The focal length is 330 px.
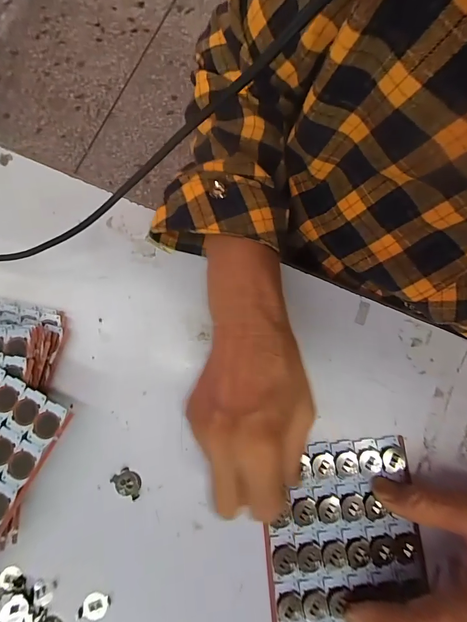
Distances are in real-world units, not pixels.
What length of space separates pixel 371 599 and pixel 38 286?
342 millimetres

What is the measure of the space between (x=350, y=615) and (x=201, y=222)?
29.0 cm

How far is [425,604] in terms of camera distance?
0.212 m

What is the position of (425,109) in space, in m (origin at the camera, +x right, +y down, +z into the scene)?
(0.094, -0.100, 0.153)

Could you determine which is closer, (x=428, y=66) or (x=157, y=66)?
(x=428, y=66)

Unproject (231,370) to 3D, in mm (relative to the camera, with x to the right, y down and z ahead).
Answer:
(-2, 34, 206)

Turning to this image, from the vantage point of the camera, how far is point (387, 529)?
26.3 centimetres

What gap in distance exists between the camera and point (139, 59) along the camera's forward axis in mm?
1126

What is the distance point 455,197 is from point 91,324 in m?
0.276

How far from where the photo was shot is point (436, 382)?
279 mm

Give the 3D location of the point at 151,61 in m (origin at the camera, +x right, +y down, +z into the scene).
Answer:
(-0.304, -0.923, 1.101)

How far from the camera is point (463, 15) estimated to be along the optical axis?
117 millimetres

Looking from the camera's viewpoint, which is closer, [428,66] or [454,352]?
[428,66]

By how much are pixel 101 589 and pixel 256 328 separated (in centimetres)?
23.4

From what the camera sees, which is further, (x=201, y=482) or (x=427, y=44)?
(x=201, y=482)

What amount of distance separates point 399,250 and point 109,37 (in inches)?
58.20

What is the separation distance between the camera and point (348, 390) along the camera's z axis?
276mm

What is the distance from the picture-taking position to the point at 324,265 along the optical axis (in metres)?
0.299

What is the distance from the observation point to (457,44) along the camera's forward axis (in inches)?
4.92

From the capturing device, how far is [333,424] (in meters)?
0.272

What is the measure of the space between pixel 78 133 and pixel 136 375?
1.158 m

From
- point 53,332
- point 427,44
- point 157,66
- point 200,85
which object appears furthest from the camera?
point 157,66

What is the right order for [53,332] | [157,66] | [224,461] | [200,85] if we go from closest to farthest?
[224,461]
[200,85]
[53,332]
[157,66]
